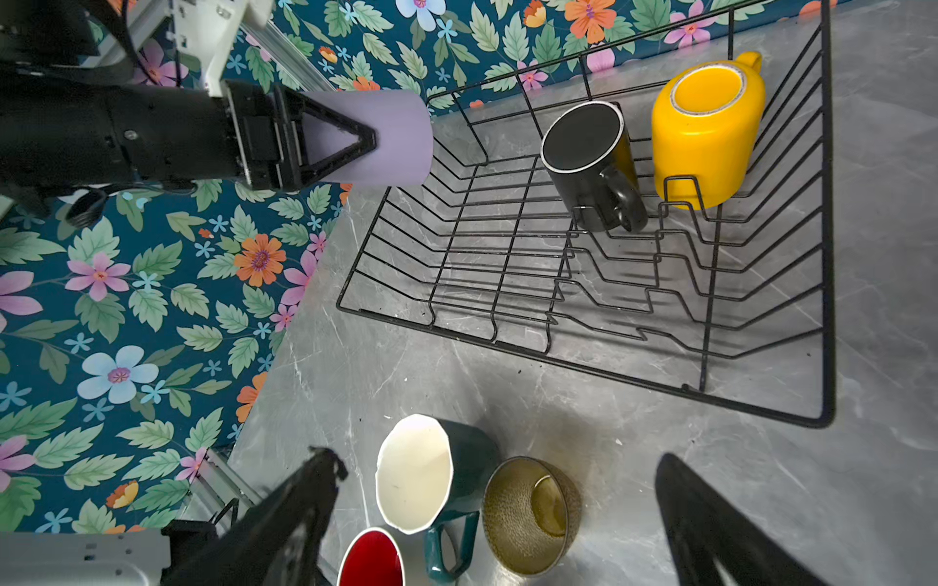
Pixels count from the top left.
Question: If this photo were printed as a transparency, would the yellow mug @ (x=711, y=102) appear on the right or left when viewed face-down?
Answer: left

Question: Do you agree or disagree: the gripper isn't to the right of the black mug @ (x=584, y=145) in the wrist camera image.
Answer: agree

